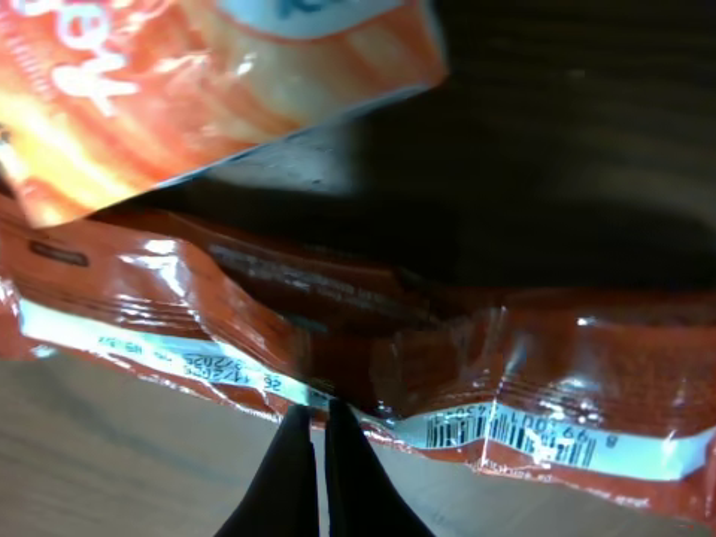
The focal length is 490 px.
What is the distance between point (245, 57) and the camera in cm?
6.0

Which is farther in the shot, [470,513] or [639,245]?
[470,513]

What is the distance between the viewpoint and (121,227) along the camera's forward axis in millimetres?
88

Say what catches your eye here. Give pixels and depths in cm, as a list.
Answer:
- orange packet (193,90): 6.2 cm
- red snack wrapper (281,328): 9.1 cm

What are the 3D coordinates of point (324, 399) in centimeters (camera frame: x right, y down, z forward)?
(-0.7, 2.5, 9.3)

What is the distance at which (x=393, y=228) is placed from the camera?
0.10m

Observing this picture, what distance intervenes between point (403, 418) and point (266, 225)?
48mm

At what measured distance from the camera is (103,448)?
149 mm

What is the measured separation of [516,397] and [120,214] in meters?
0.08

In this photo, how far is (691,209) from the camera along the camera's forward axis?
90 mm

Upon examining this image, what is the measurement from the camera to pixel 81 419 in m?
0.14

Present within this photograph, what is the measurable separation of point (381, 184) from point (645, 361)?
0.06 m

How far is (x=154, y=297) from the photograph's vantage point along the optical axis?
0.09 m

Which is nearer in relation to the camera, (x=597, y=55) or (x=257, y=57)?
(x=257, y=57)

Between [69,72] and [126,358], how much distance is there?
0.06 meters

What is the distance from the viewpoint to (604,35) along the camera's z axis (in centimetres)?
7.9

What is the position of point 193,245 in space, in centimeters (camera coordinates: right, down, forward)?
(-3.1, -0.4, 9.0)
